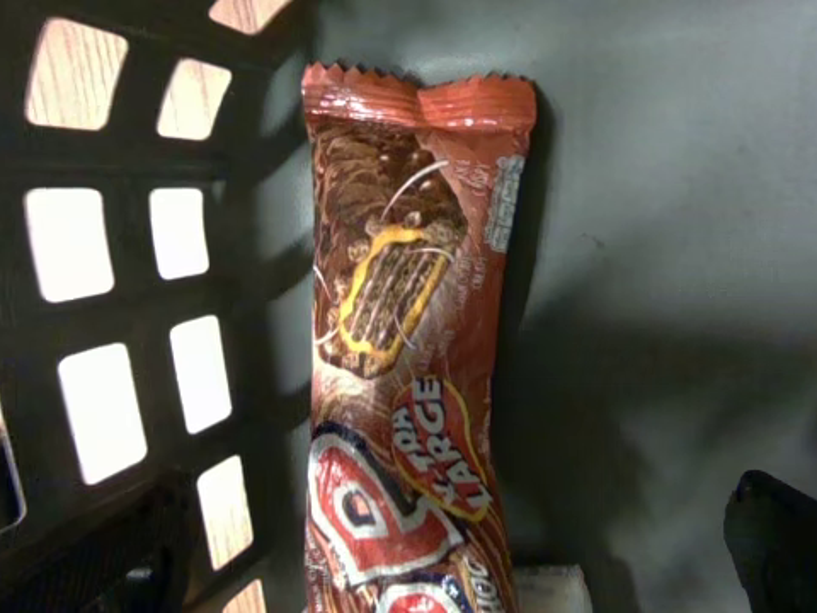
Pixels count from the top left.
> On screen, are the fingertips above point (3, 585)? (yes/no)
yes
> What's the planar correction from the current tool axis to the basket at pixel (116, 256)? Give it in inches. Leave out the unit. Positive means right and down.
-2.6, -1.3
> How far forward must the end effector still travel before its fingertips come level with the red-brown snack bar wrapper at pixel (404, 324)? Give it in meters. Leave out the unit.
0.022
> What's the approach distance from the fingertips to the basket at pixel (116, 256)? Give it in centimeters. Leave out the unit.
3.0
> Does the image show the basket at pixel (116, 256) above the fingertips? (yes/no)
yes
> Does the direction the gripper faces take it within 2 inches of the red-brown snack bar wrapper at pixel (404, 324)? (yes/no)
yes
